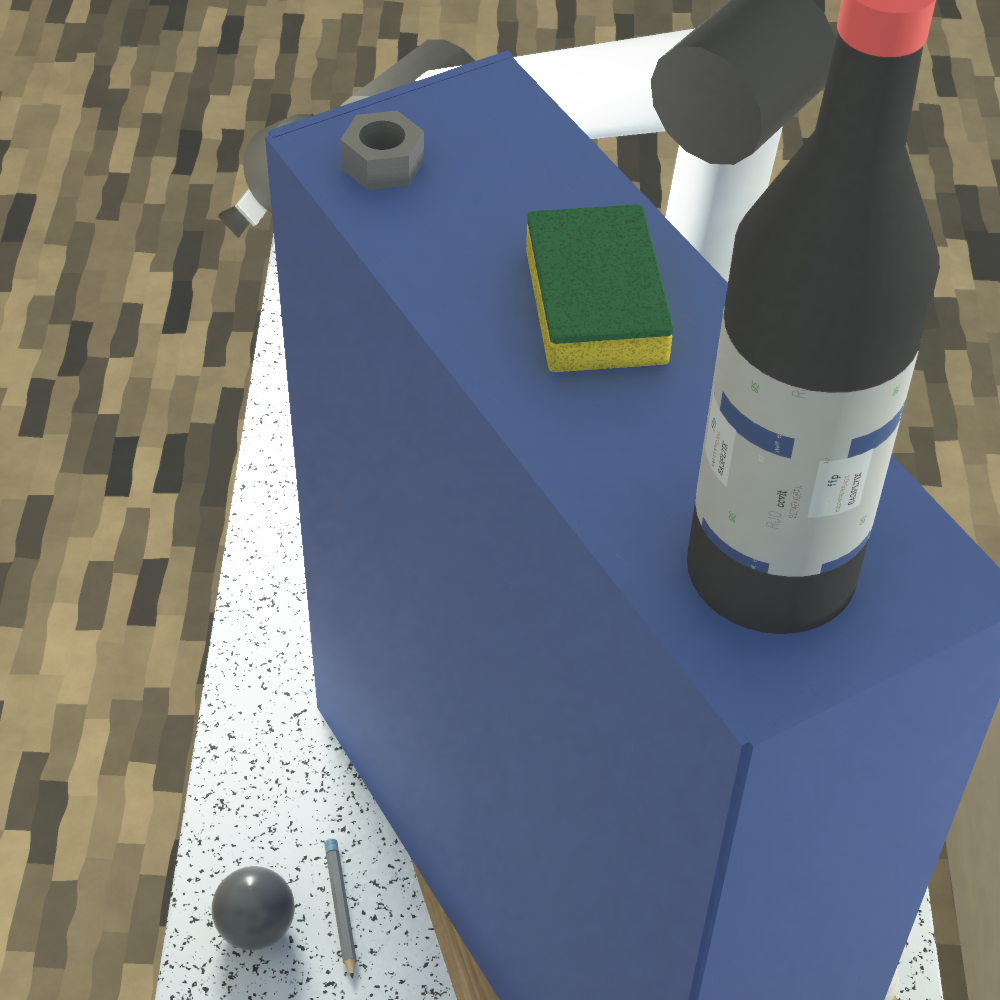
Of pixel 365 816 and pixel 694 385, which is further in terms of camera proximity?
pixel 365 816

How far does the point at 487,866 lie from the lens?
3.927ft

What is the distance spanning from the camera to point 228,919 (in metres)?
1.28

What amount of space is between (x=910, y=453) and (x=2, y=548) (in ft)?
4.42

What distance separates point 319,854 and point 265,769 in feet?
0.28

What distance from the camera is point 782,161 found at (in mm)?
3326

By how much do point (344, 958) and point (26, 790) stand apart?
1.26 metres

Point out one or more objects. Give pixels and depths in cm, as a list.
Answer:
- sponge (598, 288): 92.5 cm
- pencil (340, 905): 133.2 cm

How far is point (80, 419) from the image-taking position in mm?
2893

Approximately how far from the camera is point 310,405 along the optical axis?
115.6 cm

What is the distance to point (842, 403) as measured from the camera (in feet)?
2.35

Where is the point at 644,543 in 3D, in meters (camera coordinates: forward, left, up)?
(0.855, -0.065, -0.020)

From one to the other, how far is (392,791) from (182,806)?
1179 mm

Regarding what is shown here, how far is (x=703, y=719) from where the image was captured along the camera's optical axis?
2.661 feet

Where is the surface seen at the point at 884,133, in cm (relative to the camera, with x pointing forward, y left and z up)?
(64.8, -13.0, 12.4)

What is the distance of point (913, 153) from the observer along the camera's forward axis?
10.984 ft

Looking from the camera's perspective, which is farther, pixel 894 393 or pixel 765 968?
pixel 765 968

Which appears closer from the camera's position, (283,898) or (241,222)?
(283,898)
